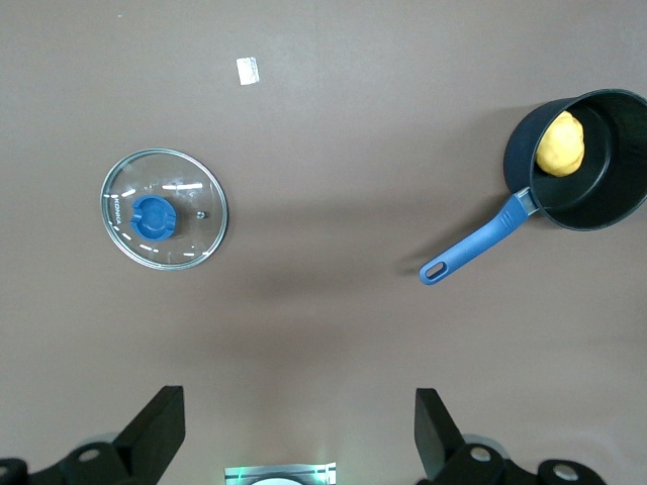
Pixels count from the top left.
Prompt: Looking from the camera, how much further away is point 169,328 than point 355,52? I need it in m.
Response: 0.102

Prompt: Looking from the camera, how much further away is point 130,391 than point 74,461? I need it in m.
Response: 0.523

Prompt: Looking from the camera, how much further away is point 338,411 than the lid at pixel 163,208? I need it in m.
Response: 0.156

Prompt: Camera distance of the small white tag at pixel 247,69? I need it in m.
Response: 0.491

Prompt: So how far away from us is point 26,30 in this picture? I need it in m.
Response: 0.467

